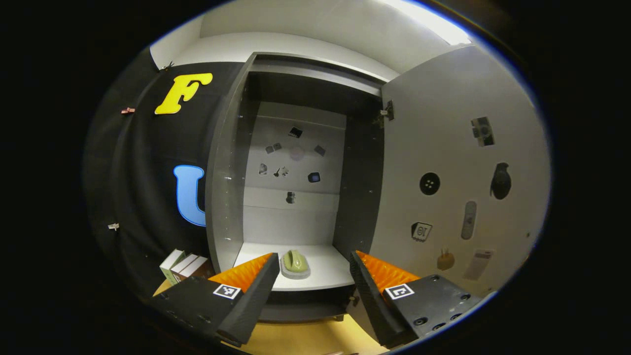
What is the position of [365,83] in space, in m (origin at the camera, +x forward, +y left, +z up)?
(0.353, -0.148, 0.313)

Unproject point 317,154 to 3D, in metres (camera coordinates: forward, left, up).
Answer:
(0.597, -0.014, 0.112)

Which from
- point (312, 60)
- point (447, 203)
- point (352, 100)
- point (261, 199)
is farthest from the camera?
point (261, 199)

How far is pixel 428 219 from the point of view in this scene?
0.203 meters

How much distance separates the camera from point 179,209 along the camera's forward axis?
1.784 feet

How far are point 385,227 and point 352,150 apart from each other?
33.4cm

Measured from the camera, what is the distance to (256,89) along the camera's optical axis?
1.311 feet

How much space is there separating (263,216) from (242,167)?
0.219 meters

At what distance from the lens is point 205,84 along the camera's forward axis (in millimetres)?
551

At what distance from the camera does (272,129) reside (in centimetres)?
55.4

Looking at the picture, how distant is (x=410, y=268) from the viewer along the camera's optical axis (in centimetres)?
20.3

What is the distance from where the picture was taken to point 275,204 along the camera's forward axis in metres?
0.560

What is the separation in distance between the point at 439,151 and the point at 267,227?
0.581 m

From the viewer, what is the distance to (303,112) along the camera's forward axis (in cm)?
57.5

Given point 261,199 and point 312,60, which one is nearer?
point 312,60

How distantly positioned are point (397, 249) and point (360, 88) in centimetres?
45.3

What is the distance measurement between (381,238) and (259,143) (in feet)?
1.719

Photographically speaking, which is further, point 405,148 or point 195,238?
point 195,238

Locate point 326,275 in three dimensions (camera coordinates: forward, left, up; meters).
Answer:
(0.350, -0.035, -0.288)

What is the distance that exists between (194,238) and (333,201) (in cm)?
70.8

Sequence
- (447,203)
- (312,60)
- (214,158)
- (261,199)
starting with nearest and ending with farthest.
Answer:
(447,203) < (214,158) < (312,60) < (261,199)

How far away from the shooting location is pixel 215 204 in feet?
0.848

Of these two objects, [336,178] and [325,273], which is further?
[336,178]
